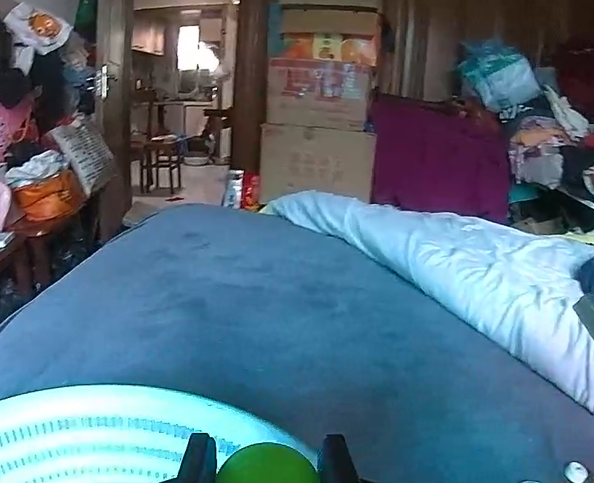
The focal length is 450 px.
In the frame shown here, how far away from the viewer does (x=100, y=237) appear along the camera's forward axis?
85.08 inches

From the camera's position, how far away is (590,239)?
1.275 m

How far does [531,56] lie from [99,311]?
218.9cm

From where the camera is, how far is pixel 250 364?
58.4cm

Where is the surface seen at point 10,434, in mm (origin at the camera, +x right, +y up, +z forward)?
(-225, -142, 270)

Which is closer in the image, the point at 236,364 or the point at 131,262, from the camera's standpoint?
the point at 236,364

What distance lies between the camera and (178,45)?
4.751 m

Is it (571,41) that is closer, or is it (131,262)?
(131,262)

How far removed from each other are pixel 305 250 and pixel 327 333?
38.6 cm

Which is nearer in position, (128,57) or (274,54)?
(274,54)

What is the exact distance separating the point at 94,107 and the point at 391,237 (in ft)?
5.533

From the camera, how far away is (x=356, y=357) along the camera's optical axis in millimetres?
634

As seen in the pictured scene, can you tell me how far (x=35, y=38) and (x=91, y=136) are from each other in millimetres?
536

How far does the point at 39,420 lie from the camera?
0.289 meters

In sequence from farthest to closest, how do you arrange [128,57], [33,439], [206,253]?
[128,57] > [206,253] > [33,439]

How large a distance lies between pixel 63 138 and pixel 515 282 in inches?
69.01

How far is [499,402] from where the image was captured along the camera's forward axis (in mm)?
560

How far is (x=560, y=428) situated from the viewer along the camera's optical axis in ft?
1.686

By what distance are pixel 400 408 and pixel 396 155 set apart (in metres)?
1.276

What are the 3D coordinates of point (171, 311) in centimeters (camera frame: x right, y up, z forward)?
(-20.5, -11.2, 69.7)

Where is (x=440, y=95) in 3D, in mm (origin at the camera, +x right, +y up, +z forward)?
(693, 731, 2011)

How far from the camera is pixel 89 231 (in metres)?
1.860

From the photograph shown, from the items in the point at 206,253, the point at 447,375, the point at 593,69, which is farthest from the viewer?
the point at 593,69
